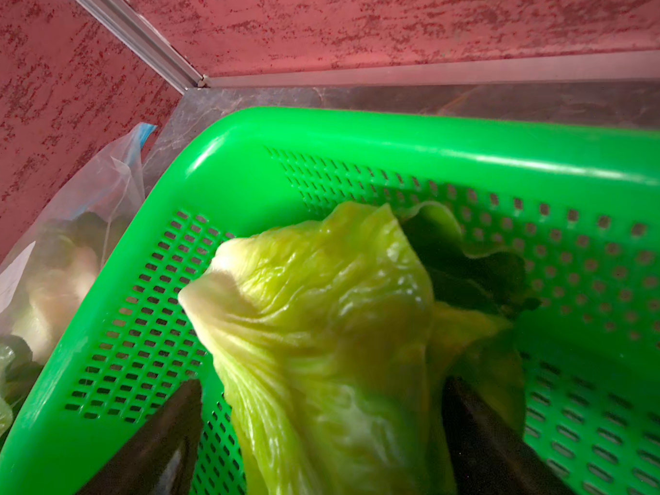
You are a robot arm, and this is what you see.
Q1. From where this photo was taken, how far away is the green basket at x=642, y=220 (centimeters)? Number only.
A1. 8.4

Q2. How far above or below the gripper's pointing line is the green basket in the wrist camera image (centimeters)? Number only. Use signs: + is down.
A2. -4.9

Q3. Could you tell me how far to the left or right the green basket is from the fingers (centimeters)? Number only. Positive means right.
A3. 8.4

